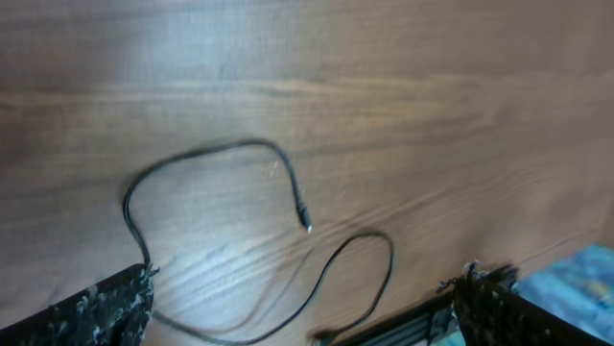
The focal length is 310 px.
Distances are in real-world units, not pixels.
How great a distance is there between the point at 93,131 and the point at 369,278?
374 millimetres

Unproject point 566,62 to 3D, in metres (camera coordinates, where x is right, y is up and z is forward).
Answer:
(0.433, 0.185, 0.516)

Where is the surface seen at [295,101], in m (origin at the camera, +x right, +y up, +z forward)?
(-0.013, 0.073, 0.316)

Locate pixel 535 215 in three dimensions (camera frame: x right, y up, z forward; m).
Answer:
(0.457, -0.084, 0.619)

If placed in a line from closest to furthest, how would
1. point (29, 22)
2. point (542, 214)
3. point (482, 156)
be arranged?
point (29, 22) < point (482, 156) < point (542, 214)

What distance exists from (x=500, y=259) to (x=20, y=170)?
719 mm

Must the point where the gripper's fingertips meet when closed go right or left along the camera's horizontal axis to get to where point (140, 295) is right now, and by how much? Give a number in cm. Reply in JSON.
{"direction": "left", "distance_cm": 4.7}

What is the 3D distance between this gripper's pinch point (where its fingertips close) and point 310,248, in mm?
290

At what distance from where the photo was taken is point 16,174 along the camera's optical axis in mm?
231

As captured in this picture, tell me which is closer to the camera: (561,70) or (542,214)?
(561,70)

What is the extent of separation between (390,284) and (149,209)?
1.171 feet

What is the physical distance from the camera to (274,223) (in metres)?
0.347

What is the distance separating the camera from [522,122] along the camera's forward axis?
19.92 inches

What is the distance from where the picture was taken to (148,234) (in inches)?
11.34

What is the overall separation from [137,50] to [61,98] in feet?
0.216

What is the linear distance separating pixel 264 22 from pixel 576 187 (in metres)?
0.747

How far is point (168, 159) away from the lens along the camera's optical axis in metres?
0.277

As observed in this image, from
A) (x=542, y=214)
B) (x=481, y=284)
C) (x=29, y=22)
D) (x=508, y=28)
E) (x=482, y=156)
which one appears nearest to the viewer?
(x=481, y=284)

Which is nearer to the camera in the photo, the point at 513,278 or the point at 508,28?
the point at 508,28

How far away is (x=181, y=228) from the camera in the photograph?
301 millimetres

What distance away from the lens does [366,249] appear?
0.425 metres

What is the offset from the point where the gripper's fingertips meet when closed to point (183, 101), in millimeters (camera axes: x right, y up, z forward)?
(-106, 96, 174)

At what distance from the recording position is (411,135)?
15.83 inches

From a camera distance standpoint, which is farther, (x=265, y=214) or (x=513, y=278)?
(x=513, y=278)

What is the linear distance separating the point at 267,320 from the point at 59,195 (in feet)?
0.849

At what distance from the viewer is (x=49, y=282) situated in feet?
0.859

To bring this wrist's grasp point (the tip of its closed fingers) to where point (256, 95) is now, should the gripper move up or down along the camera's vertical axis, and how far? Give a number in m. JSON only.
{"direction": "up", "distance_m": 0.108}
